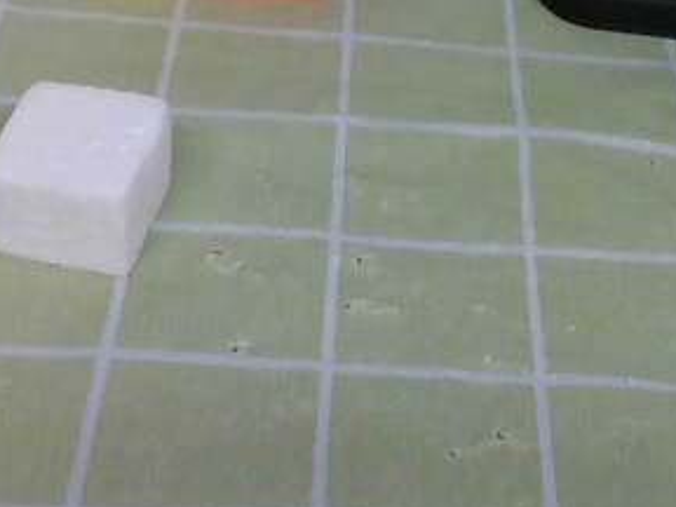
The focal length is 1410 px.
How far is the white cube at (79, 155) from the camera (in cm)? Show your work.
Real size ≈ 4.3 cm
Edges: (59, 264), (92, 87)
Apparent size = √((92 − 59)² + (264 − 87)²) = 180 px
Depth = focal length × real size ÷ apparent size = 1410 × 4.3 ÷ 180 = 33.7 cm
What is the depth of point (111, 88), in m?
0.380
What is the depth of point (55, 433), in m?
0.294
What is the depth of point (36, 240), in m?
0.324
